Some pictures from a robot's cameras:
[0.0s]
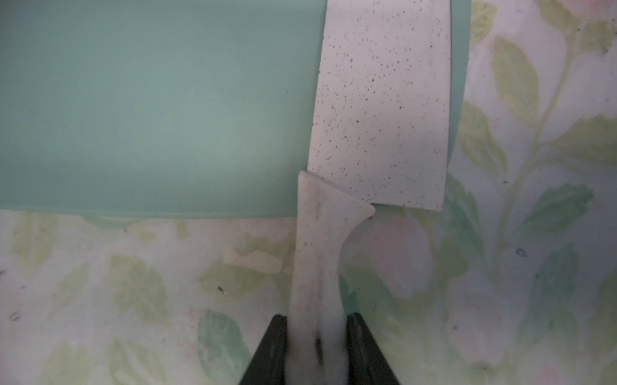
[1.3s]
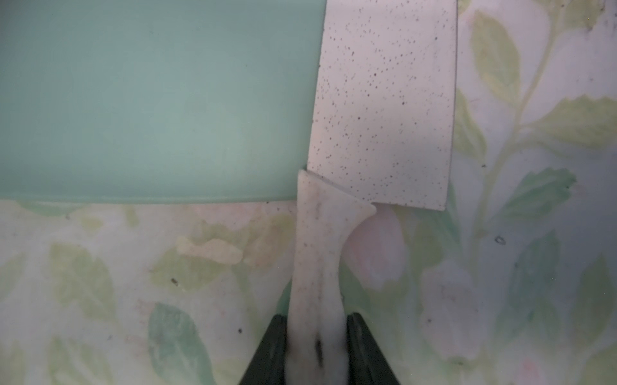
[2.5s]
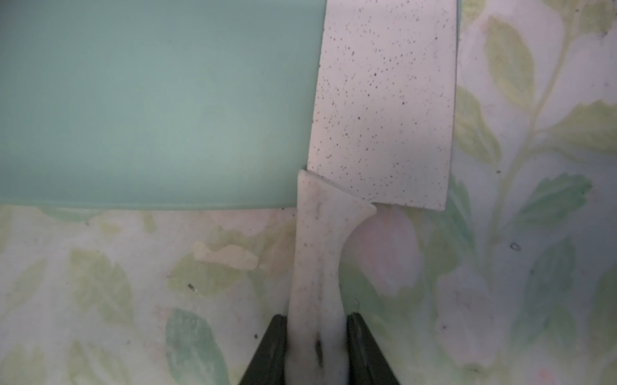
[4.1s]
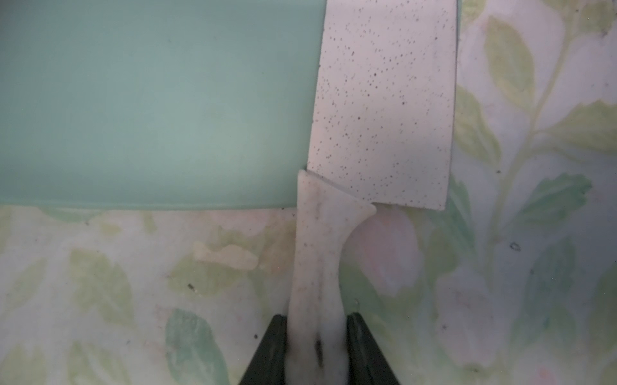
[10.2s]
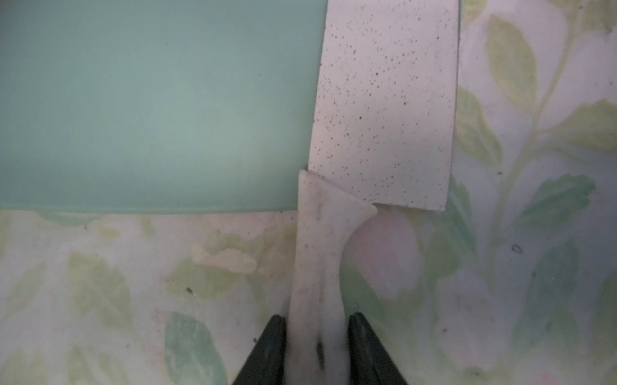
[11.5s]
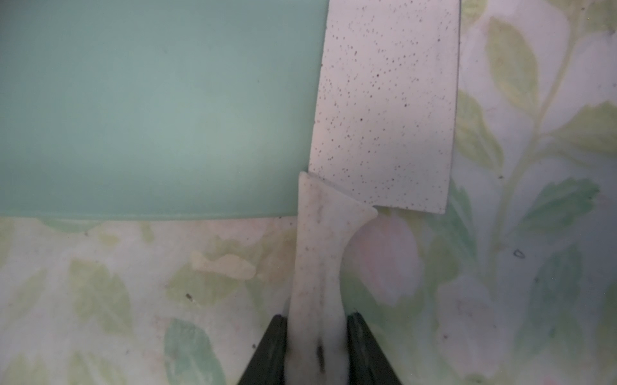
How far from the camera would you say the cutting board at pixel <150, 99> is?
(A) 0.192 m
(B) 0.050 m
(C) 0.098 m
C
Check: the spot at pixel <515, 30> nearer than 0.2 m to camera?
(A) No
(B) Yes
B
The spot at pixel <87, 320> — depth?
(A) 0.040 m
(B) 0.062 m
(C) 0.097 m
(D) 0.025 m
C
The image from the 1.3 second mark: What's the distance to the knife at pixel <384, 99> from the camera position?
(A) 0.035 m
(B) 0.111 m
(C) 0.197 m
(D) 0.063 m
B
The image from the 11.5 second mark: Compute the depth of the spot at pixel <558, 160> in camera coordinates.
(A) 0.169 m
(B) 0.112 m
B
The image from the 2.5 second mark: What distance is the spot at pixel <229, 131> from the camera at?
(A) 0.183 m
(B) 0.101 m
B
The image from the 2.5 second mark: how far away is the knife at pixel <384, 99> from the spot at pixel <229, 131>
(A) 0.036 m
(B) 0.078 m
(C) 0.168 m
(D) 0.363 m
B
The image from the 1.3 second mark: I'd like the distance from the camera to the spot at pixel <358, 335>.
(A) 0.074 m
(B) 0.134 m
A
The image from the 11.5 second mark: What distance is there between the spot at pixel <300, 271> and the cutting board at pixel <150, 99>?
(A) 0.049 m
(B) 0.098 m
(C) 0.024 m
B
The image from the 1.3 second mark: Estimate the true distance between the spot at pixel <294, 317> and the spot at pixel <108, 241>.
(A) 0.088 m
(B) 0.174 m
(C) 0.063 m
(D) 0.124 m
A
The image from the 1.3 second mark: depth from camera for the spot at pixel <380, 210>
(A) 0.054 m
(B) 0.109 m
B
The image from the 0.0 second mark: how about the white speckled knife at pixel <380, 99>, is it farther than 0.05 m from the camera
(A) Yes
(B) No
A
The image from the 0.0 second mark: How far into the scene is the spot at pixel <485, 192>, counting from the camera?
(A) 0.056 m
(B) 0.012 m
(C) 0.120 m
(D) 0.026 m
C
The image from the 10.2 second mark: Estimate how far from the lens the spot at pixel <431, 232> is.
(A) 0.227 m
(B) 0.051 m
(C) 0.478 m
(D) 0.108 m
D
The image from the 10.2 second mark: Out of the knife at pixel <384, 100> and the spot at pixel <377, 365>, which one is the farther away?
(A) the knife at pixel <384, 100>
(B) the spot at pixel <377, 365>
A
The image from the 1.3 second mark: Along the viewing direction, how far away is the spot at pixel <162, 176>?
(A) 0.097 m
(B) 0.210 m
A
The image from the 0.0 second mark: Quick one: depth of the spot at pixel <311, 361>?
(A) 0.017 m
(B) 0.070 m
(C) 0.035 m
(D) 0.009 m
B
